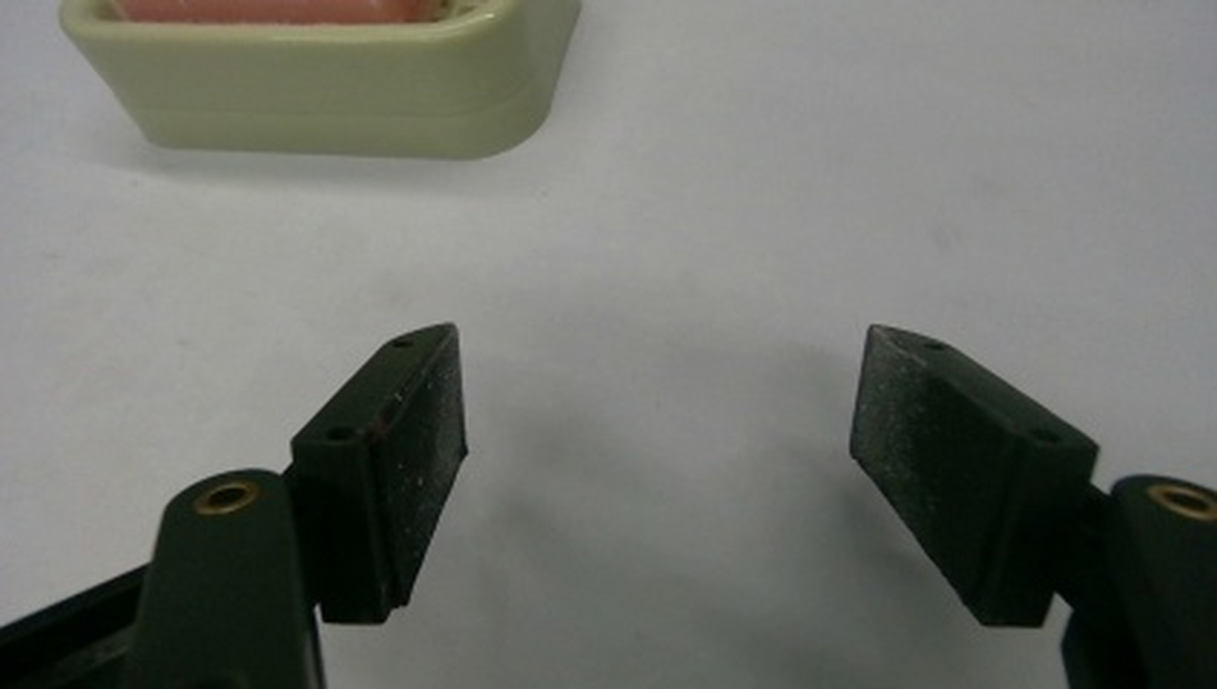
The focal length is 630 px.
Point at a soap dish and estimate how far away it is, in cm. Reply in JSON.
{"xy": [331, 93], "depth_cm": 14.8}
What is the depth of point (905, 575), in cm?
10.2
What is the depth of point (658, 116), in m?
0.16
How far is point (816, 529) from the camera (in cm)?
10.7
